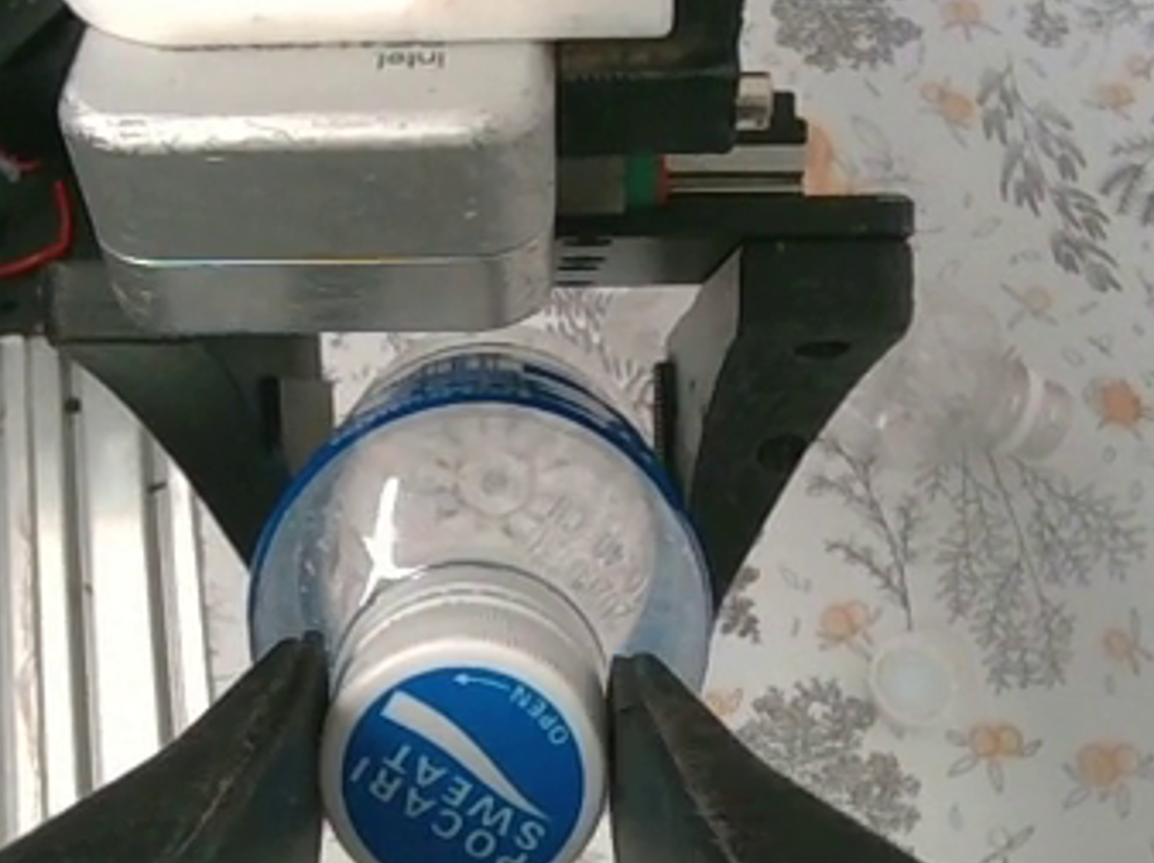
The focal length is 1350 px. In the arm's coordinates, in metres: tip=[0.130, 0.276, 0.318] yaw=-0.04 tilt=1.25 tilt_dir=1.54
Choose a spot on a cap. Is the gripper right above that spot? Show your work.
Cap: pixel (463, 731)
Spot straight below the gripper: (466, 678)
Error right in the image ~ 0.000 m
Error up in the image ~ -0.009 m
Image right, in the arm's axes = (cos(yaw), sin(yaw)) = (cos(-0.04), sin(-0.04)) = (0.999, -0.040)
Image up, in the arm's axes = (-sin(yaw), cos(yaw)) = (0.040, 0.999)
Move = error right * image right + error up * image up = 0.000 * (0.999, -0.040) + (-0.009) * (0.040, 0.999) = (0.000, -0.009) m
Goal = tip + move = (0.130, 0.276) + (0.000, -0.009) = (0.130, 0.267) m
Length of the move = sqrt(0.000**2 + (-0.009)**2) = 0.009 m
Lined up (within 0.02 m)? 0.009 < 0.02, so yes
